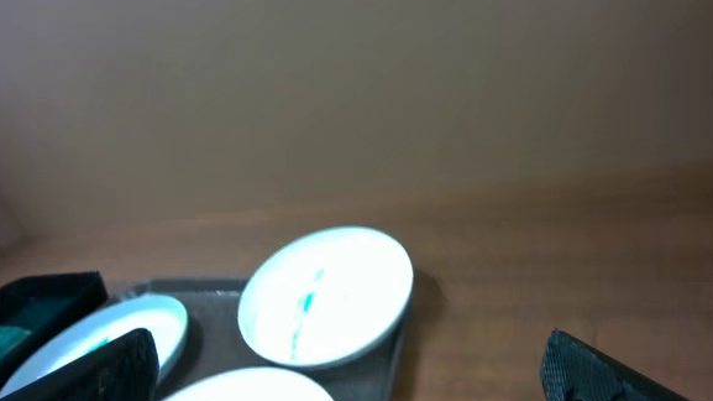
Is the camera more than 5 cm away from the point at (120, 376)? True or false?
True.

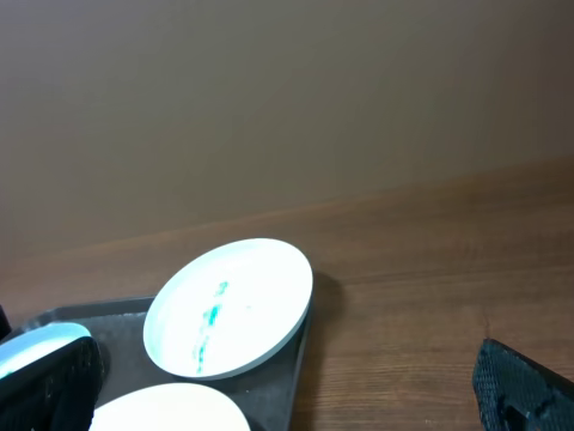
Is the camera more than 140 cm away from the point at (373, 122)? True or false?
False.

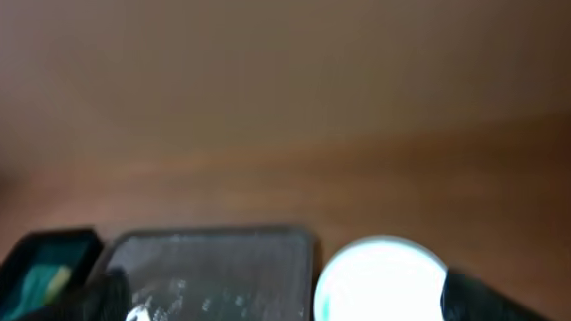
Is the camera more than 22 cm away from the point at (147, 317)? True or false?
True.

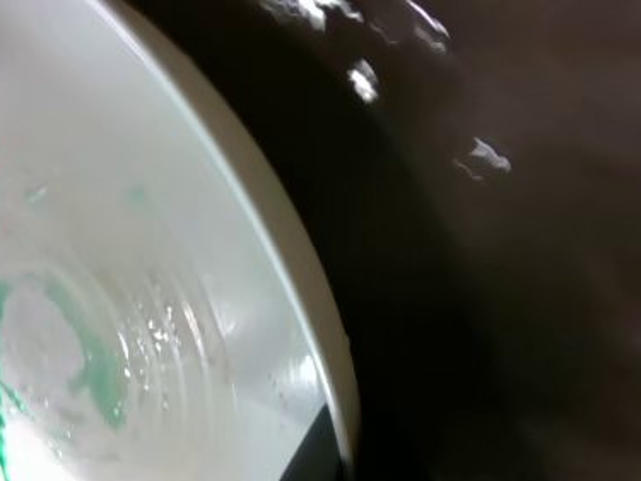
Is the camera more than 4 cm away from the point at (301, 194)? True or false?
True.

